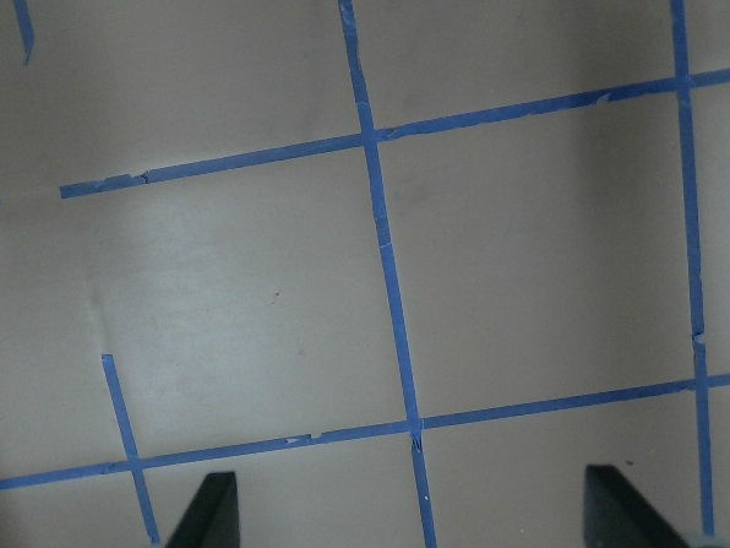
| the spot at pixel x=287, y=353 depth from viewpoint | 47.2 centimetres |
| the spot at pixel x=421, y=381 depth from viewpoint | 47.3 centimetres |
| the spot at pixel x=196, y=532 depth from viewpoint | 11.6 centimetres |
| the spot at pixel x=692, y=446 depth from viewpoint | 47.6 centimetres |
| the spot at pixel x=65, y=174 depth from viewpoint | 45.0 centimetres |
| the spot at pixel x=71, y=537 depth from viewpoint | 51.1 centimetres |
